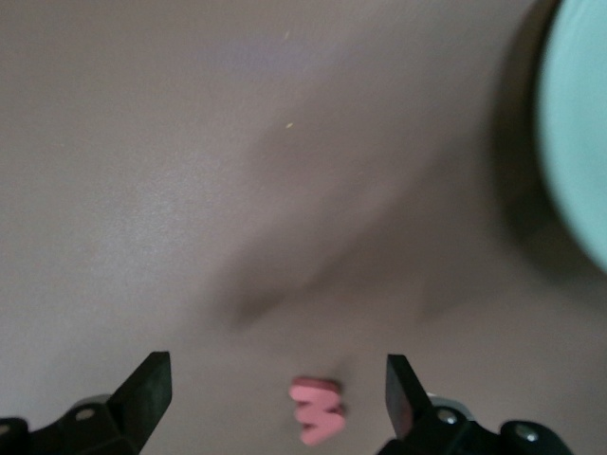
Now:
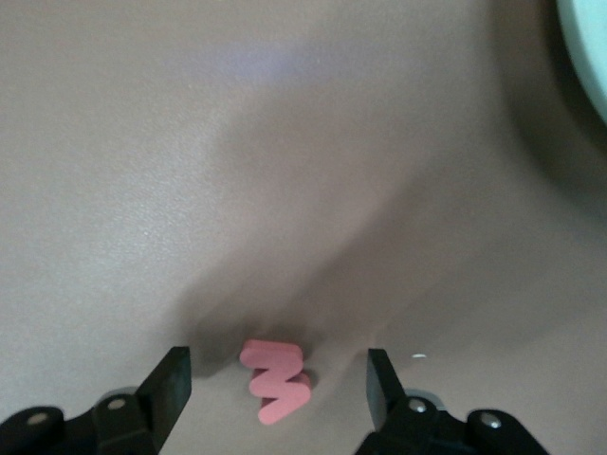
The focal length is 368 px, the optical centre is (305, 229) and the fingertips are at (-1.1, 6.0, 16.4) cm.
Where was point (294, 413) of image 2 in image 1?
[331, 438]
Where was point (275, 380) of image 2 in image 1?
[315, 411]
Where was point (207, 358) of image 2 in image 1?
[260, 392]
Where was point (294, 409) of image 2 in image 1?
[331, 434]
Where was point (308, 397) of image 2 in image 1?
[343, 425]
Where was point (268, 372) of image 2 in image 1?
[310, 404]
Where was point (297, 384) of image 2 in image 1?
[333, 414]
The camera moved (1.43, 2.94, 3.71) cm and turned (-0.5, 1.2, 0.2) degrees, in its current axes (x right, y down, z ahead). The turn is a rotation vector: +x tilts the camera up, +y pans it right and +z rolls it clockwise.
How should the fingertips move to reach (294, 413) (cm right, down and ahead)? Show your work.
Match in image 1: (331, 438)
Lens distortion: small
Corrected for the turn = (331, 438) rotated by (0.5, -1.2, -0.2) degrees = (324, 433)
Shift in x = 324 - 294 = 30 px
Pixels from centre = 324 - 305 = 19 px
Depth = (focal length × move right - pixels from centre × move ahead) / shift = (368 × 1.43 - 19 × 3.71) / 30 = (526.24 - 70.49) / 30 = 455.75 / 30 = 15.2 cm
Right of the camera = (x - centre x) × depth / focal length = (294 - 305) × 15.2 / 368 = -0.5 cm
Down from the camera = (y - centre y) × depth / focal length = (413 - 229) × 15.2 / 368 = 7.6 cm
From the fingertips = (right, down, depth) - fingertips = (-0.5, 7.6, 15.2) - (-1.1, 6.0, 16.4) = (0.6, 1.6, -1.2) cm
Would the fingertips close on that exact spot? maybe
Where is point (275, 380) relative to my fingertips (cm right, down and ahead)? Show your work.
Match in image 1: (315, 411)
Lens distortion: small
Corrected for the turn = (315, 411) rotated by (0.5, -1.2, -0.2) degrees = (308, 407)
Shift in x = 308 - 275 = 33 px
Pixels from centre = 308 - 305 = 3 px
Depth = (focal length × move right - pixels from centre × move ahead) / shift = (368 × 1.43 - 3 × 3.71) / 33 = (526.24 - 11.13) / 33 = 515.11 / 33 = 15.6 cm
Right of the camera = (x - centre x) × depth / focal length = (275 - 305) × 15.6 / 368 = -1.3 cm
Down from the camera = (y - centre y) × depth / focal length = (380 - 229) × 15.6 / 368 = 6.4 cm
From the fingertips = (right, down, depth) - fingertips = (-1.3, 6.4, 15.6) - (-1.1, 6.0, 16.4) = (-0.2, 0.4, -0.8) cm
Would the fingertips close on that exact spot? yes
